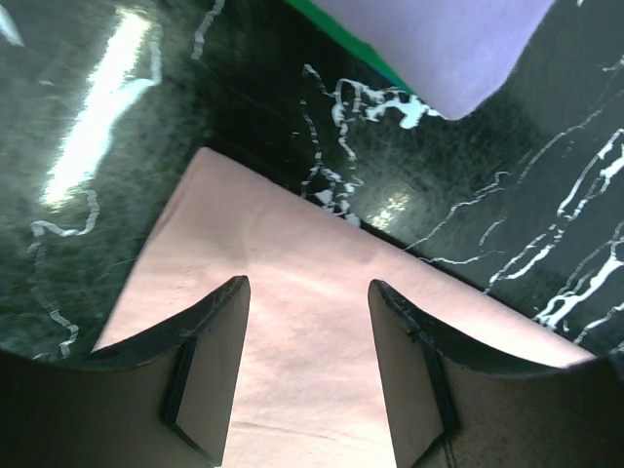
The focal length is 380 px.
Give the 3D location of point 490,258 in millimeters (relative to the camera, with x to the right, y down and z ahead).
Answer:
(89, 11, 190)

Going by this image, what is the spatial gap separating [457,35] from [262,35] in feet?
0.20

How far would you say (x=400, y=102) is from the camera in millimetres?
140

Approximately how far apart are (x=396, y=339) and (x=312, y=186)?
70 mm

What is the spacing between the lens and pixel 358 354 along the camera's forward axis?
0.666 ft

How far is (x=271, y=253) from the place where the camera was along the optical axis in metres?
0.16

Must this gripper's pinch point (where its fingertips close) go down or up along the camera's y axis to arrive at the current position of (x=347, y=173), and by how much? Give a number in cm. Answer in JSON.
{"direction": "up", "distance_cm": 4.5}

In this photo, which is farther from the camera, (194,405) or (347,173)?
(347,173)

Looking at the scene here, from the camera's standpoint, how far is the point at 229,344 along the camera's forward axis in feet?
0.38

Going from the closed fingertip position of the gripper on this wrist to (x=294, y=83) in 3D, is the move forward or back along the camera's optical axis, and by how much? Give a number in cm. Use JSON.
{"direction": "back", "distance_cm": 2.0}

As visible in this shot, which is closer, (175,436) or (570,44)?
(175,436)

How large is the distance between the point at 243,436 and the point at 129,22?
21.8 cm

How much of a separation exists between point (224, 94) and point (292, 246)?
0.07m

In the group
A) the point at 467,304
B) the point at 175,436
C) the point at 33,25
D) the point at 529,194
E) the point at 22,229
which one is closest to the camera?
the point at 175,436

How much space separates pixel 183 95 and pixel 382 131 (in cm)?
7.2

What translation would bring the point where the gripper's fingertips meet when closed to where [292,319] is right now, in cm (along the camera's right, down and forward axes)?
(-0.8, 2.0, 3.2)

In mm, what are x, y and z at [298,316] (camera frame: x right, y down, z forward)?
(-7, 37, 181)

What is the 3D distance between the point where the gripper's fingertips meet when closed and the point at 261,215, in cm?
3.4

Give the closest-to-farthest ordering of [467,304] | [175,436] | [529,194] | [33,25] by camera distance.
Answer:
[175,436] → [33,25] → [529,194] → [467,304]

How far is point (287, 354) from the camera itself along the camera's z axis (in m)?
0.19

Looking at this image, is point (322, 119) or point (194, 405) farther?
point (322, 119)

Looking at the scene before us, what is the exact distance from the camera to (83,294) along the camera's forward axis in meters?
0.16

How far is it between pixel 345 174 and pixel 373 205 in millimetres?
20

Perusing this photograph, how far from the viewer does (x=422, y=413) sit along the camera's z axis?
8.1 centimetres

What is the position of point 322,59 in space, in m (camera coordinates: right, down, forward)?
(0.003, -0.060, 0.127)

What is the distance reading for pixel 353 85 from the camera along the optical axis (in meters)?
0.13

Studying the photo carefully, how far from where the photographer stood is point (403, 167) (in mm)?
154
